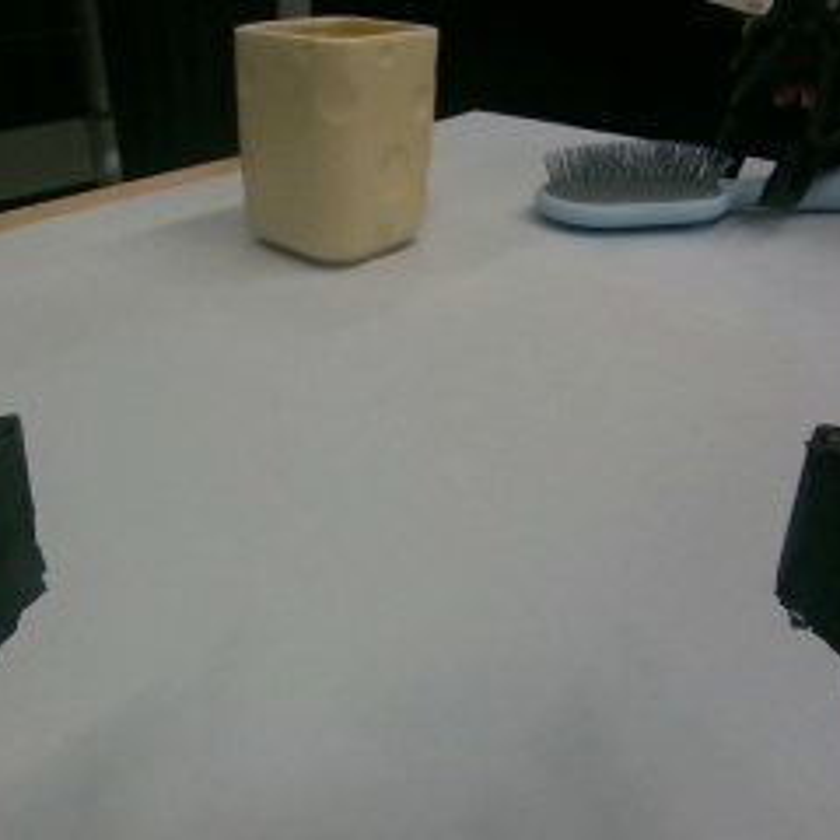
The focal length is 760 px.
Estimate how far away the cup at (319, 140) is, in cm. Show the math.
Real span ≈ 9.9 cm
Endpoints: (239, 140), (428, 140)
Span in the image = 428 - 239 = 189 px
Depth = focal length * real span / span in the image = 760 * 9.9 / 189 = 39.8 cm
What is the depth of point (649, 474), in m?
0.255
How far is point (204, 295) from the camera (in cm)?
37.8
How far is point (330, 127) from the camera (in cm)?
36.6
